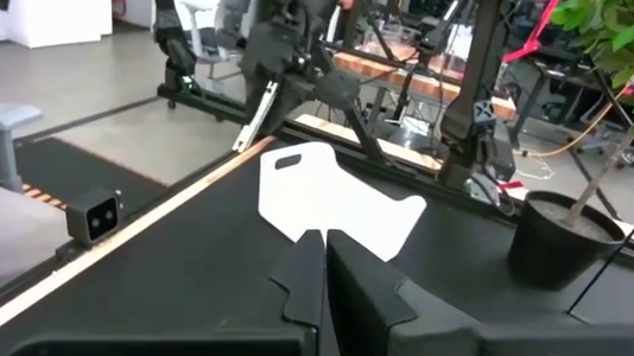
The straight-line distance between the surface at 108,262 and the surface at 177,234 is 8.8 cm.
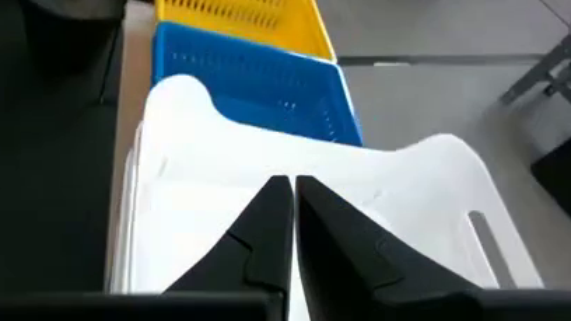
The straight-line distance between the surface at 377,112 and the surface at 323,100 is 183.0 cm.
